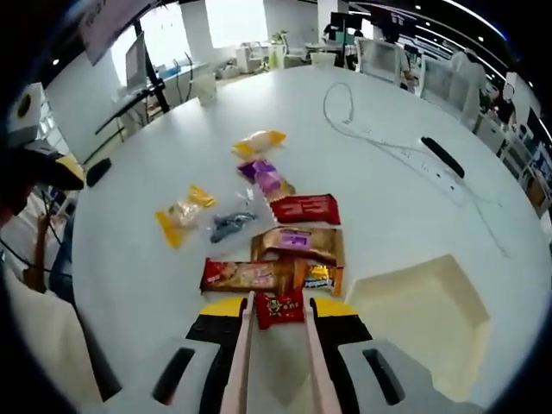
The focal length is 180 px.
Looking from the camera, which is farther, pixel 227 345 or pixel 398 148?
pixel 398 148

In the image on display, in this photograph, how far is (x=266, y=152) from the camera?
9.87 inches

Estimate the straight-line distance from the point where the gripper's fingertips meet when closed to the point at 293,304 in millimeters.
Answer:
19

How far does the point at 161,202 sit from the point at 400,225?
0.31m

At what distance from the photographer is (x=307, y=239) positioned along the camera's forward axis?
0.16 metres

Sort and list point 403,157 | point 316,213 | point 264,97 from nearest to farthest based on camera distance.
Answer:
point 316,213, point 403,157, point 264,97

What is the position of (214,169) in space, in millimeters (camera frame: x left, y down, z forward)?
(93, -64, 246)

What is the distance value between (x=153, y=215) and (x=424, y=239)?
345mm

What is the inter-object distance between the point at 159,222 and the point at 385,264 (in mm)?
253

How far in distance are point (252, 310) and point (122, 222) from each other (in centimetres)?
25.4

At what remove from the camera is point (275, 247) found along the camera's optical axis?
155mm

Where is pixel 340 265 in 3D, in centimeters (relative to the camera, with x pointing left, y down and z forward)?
(-5.3, 4.5, 15.0)

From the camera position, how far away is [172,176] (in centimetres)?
24.9

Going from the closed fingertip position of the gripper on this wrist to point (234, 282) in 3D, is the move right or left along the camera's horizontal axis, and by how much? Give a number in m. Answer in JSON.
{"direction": "left", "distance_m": 0.050}

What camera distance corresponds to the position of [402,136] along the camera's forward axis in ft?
0.92

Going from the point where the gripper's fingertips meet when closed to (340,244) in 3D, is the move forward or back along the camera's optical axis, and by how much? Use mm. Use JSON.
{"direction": "forward", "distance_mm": 34}

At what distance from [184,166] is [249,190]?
0.485 ft

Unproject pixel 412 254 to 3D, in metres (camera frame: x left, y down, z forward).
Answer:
(-0.143, 0.044, 0.155)

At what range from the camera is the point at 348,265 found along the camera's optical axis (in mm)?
158

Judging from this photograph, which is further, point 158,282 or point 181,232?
point 181,232

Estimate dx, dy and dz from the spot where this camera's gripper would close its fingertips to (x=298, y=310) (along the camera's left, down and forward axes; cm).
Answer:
(-0.4, 2.1, 0.3)

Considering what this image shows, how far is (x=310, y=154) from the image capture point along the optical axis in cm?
24.9

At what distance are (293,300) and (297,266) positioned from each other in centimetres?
3.0

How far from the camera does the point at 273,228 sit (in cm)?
16.9

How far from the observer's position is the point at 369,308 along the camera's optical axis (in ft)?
0.42

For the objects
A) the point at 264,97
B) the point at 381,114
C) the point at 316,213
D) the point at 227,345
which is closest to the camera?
the point at 227,345
